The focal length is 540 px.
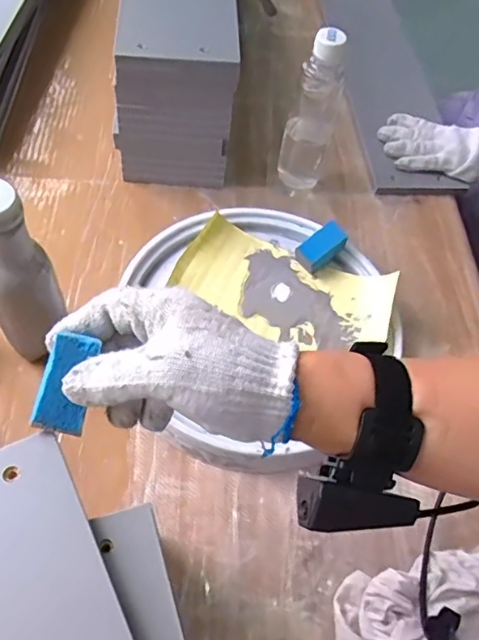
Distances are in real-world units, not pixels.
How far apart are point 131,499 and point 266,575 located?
0.444 feet

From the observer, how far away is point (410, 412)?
0.983 feet

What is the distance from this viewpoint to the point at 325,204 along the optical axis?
0.710 metres

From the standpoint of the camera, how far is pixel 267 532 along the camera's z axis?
0.480 m

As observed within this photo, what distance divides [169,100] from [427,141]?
362mm

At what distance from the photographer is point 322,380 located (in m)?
0.295

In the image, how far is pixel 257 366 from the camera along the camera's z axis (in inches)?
11.29

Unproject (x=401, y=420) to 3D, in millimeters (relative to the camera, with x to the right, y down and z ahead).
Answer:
(88, 55, 298)

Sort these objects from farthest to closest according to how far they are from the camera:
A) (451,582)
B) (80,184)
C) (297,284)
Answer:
(80,184)
(297,284)
(451,582)

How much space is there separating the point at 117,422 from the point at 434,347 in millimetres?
398

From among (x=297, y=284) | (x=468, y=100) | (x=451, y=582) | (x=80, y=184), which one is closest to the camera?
(x=451, y=582)

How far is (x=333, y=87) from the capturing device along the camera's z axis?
0.590 m

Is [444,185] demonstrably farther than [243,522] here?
Yes

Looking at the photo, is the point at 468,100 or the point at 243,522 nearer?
the point at 243,522

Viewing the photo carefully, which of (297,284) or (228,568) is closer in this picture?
(228,568)

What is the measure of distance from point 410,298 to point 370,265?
59 mm

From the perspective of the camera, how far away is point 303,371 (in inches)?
11.62

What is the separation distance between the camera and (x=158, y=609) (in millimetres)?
267

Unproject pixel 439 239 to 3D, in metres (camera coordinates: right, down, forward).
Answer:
(0.259, -0.104, 0.718)

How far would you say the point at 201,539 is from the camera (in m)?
0.465

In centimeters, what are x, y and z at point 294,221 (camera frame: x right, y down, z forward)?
(6.4, -11.5, 64.4)

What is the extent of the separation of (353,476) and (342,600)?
0.193m

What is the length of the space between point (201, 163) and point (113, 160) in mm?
119
